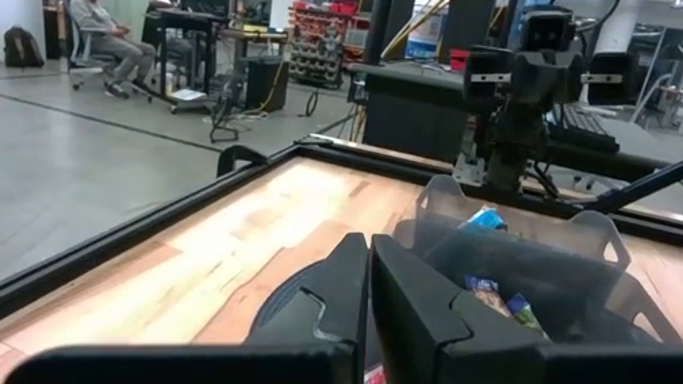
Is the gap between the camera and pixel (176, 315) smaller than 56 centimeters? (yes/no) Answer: yes
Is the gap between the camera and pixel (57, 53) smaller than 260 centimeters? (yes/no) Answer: no
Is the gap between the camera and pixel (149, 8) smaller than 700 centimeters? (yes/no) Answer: yes
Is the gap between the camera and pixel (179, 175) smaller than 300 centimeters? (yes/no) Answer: yes
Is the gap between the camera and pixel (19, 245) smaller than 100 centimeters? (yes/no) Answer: no
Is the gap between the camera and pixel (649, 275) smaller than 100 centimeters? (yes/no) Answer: yes
